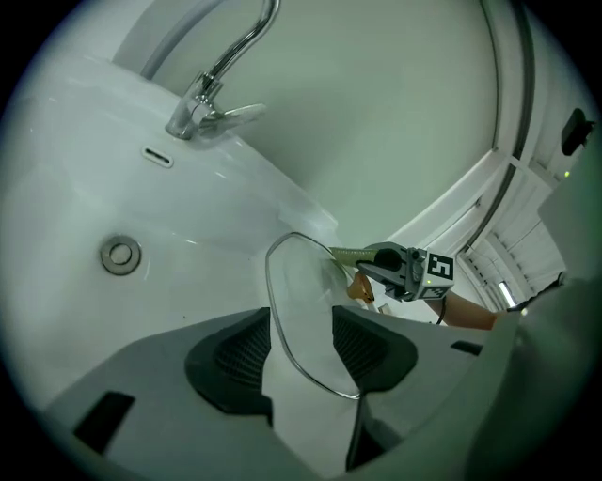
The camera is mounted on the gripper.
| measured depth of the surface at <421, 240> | 98.8 cm |
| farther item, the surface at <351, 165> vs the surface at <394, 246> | the surface at <351, 165> |
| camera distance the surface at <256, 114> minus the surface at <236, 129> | -16.4 cm |
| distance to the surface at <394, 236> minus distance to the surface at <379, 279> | 87.5 cm |
